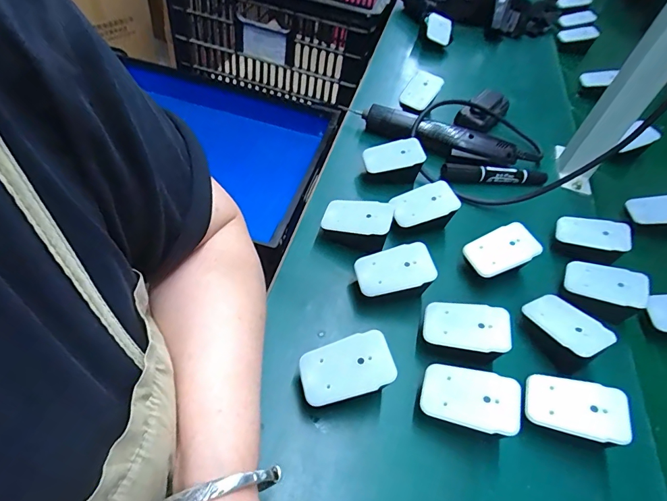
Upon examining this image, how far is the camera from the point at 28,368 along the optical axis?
0.15 m

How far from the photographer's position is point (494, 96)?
23.53 inches

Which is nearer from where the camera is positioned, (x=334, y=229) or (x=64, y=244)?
(x=64, y=244)

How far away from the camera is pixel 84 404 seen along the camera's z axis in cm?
16.9

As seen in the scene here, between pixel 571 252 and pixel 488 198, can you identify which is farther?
pixel 488 198

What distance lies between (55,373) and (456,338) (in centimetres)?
28.1

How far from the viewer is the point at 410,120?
0.53m

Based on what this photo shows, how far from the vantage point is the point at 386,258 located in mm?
379

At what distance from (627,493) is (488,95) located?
1.664 ft

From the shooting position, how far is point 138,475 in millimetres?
193

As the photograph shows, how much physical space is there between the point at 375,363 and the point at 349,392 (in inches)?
1.13

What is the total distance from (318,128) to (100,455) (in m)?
0.88

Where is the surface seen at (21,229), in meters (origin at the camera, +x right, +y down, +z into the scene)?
(-0.118, -0.008, 0.154)

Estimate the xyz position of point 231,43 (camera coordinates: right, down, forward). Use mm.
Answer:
(-227, -459, 906)

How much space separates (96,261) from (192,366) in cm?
9.1

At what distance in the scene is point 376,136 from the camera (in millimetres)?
553

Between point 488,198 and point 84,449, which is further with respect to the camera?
point 488,198

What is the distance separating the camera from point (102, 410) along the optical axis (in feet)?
0.57

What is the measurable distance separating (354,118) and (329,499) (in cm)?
45.0

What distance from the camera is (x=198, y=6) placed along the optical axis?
2.874 ft

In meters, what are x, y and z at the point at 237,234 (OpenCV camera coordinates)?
(-0.071, -0.012, 0.305)

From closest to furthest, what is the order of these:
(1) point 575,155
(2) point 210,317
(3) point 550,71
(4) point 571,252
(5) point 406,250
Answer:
(2) point 210,317, (5) point 406,250, (4) point 571,252, (1) point 575,155, (3) point 550,71

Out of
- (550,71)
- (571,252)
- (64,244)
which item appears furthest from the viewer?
(550,71)
